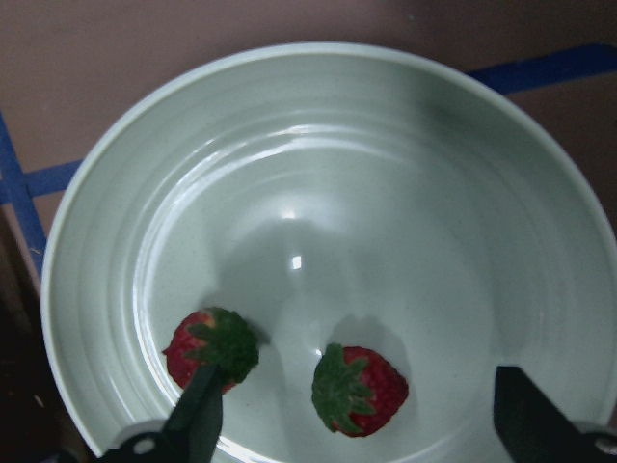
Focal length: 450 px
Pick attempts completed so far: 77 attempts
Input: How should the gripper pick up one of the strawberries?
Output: Close the jaws gently around the red body of the strawberry so it doesn't get squashed.
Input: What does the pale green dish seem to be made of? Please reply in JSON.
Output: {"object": "pale green dish", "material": "glazed ceramic or smooth plastic"}
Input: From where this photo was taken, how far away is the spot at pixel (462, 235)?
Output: 0.163 meters.
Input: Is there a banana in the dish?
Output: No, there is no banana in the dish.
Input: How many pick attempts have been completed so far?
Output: So far, 77 pick attempts have been completed.
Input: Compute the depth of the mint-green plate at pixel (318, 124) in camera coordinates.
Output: 0.154 meters.
